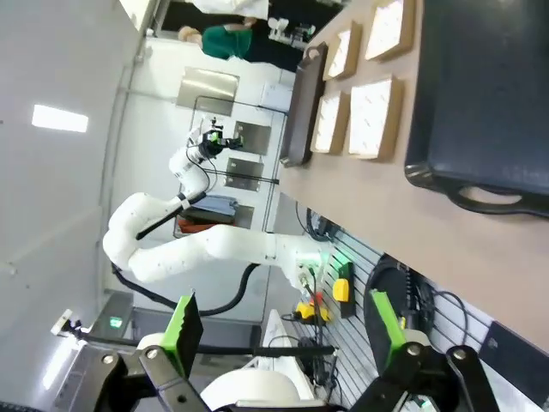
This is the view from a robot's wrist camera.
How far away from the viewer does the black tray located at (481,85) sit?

0.28 m

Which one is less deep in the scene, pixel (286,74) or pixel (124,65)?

pixel (124,65)

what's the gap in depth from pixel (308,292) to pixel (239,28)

1.47 m

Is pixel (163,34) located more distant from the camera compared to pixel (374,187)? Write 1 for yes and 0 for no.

1

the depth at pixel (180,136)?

4.02 m

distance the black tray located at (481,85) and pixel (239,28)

2.69 m

